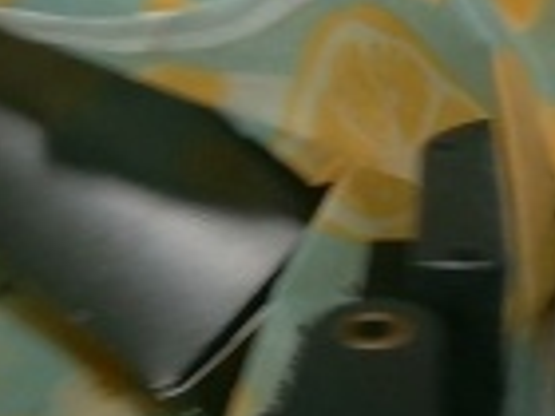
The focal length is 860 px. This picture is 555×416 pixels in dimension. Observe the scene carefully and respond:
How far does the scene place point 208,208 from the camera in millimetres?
161

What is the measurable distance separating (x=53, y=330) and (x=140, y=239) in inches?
1.12

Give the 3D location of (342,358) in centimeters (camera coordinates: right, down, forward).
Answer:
(0.5, 1.2, 6.9)

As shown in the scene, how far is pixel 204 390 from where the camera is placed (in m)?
0.14

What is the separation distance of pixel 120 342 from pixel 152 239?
0.02 metres

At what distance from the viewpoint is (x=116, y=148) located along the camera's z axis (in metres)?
0.17

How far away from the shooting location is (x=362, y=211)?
0.510 feet

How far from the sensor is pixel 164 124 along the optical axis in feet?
0.56

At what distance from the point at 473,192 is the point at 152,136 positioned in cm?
9.4

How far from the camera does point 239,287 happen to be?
0.15 m

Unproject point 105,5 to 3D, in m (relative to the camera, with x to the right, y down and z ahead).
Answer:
(-0.033, -0.040, 0.177)

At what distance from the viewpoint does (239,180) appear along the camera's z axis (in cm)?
16.4

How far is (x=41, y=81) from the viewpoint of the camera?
0.18m

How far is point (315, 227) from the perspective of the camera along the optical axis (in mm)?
156

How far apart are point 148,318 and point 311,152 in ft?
0.13

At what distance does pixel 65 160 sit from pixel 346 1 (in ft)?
0.20

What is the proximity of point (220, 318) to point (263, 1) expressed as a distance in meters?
0.06

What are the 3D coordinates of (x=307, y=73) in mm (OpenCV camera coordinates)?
(6, -25, 159)
